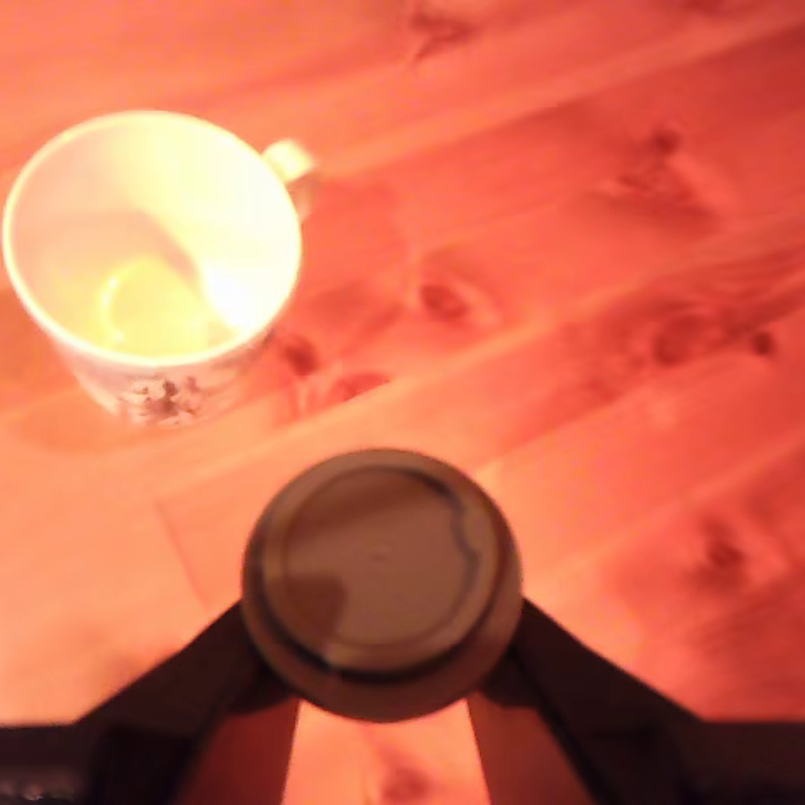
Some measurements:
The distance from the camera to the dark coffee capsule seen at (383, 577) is 96 mm.
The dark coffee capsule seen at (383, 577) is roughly 35 mm across.
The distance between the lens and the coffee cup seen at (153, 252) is 288 mm.
